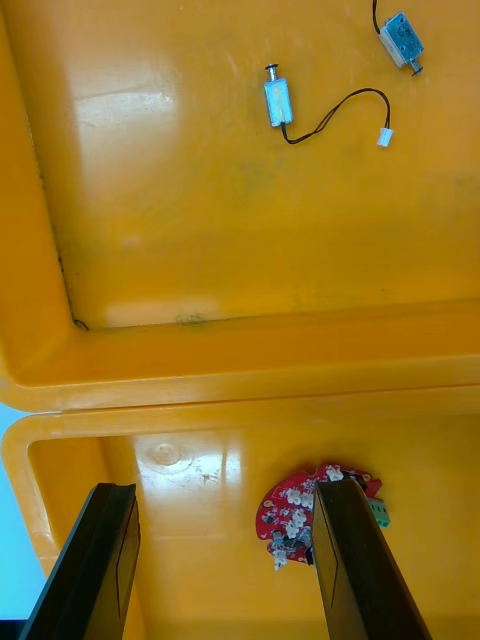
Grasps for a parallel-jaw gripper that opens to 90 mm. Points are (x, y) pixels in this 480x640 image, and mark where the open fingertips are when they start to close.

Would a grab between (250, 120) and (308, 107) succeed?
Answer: Yes

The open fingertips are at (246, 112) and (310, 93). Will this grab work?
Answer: Yes

